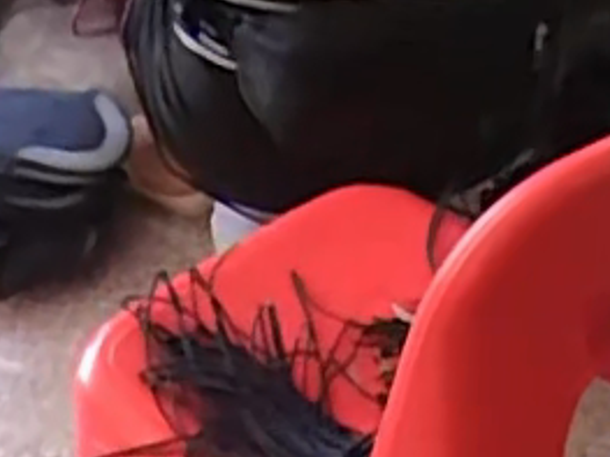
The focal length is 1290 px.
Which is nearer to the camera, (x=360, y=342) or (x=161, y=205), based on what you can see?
(x=360, y=342)

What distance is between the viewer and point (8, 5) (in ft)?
6.682

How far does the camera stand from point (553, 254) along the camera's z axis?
1.837 feet

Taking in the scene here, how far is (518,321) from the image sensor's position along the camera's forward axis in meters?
0.584

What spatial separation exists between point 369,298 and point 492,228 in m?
0.394

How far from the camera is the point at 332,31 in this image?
103.6cm

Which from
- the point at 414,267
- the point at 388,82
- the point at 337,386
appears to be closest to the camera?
the point at 337,386

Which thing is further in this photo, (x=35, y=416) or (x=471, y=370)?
(x=35, y=416)

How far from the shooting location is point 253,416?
78.3 centimetres

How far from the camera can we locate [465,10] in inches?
42.39

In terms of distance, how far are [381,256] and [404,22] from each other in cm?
21.1

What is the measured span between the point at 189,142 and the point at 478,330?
24.30 inches

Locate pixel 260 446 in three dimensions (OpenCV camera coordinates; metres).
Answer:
(-0.026, 0.128, 0.773)

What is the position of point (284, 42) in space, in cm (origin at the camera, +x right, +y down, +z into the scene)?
(-1.7, -14.7, 102.6)

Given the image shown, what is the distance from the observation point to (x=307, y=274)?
92.2cm

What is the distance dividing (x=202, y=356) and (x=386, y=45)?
359 mm

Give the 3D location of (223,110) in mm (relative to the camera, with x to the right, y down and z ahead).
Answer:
(-68, -100, 1101)

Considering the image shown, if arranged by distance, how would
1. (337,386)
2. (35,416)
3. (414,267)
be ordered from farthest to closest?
(35,416) > (414,267) > (337,386)

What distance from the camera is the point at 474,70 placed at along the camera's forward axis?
1143mm

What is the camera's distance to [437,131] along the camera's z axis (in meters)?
1.186

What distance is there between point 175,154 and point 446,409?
629 mm

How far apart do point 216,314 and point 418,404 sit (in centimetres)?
28.1

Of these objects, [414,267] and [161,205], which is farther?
[161,205]
